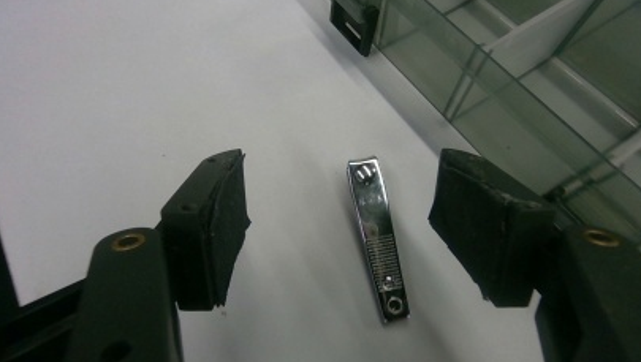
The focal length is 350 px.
Question: Say the depth of pixel [284, 214]. (in millimeters) Reply in plain English.
Answer: 133 mm, roughly.

Question: Say the depth of pixel [371, 114]. (in millimeters) Reply in plain English.
Answer: 150 mm, roughly.

Question: Say the depth of pixel [447, 334]. (in millimeters) Reply in plain English.
Answer: 115 mm, roughly.

Question: Say the depth of pixel [584, 62]. (in millimeters) Reply in plain English.
Answer: 152 mm, roughly.

Question: Say the depth of pixel [337, 56]. (in millimeters) Reply in plain English.
Answer: 163 mm, roughly.

Question: Say the depth of pixel [546, 277]. (in millimeters) Reply in plain English.
Answer: 71 mm, roughly.

